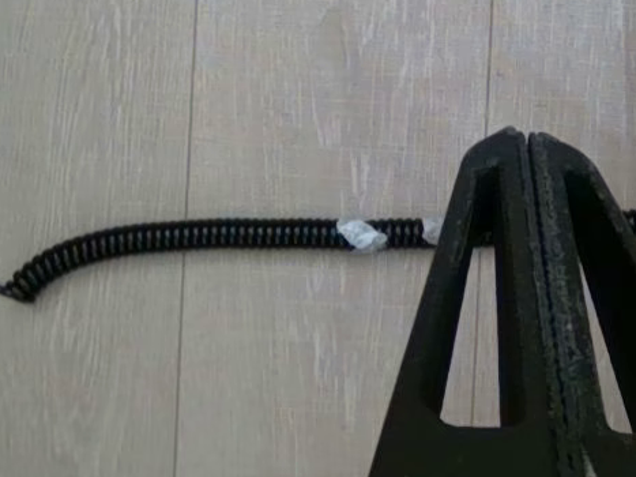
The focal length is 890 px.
the spot at <599, 112> range from camera	62 cm.
camera-to-spot at <196, 87> distance	65 cm.
the spot at <259, 235> depth estimate	64 cm.
range to the spot at <176, 349>	66 cm.
real distance the spot at <176, 349> to the spot at <196, 87>	19 cm.
the spot at <83, 29> depth estimate	65 cm.
depth reading for the spot at <352, 222>	62 cm.
